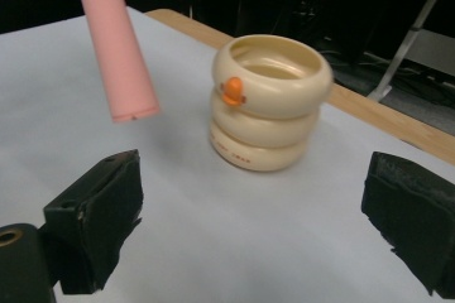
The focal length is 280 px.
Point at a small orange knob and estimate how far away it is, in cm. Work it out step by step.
Position in the image: (233, 97)
Edges: (233, 77), (233, 105)
Size in the image = 105 - 77 = 28 px
Real size ≈ 2.1 cm
Distance = focal length × real size / size in the image = 280 × 2.1 / 28 = 21.0 cm
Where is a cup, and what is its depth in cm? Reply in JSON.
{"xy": [249, 91], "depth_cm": 20.4}
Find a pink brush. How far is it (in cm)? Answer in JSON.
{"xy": [133, 100], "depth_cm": 15.4}
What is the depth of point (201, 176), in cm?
25.8
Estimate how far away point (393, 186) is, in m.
0.08
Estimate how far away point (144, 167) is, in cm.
26.0
